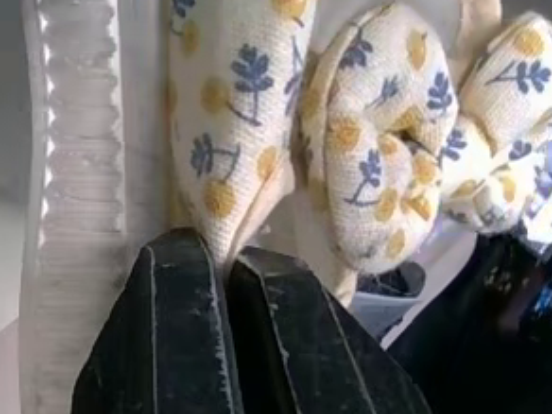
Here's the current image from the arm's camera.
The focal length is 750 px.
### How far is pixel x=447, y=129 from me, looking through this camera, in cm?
It's 12.2 cm away.

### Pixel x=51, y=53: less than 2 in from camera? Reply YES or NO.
NO

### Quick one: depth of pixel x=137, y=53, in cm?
Roughly 9.7 cm from the viewpoint.

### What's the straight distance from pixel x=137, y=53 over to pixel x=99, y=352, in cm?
roughly 4.1 cm

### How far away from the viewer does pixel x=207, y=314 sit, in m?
That's 0.076 m.

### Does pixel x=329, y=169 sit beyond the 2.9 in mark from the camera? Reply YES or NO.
YES

